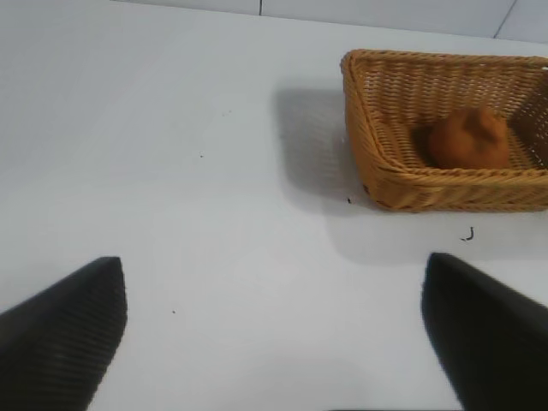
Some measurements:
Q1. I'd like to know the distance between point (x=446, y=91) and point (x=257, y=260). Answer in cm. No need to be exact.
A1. 32

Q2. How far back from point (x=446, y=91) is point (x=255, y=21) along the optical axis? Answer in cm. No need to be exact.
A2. 13

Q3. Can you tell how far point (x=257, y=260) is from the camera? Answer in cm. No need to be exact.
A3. 41

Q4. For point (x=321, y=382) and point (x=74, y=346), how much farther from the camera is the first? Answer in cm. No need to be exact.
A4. 25

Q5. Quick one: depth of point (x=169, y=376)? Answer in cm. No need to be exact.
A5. 34

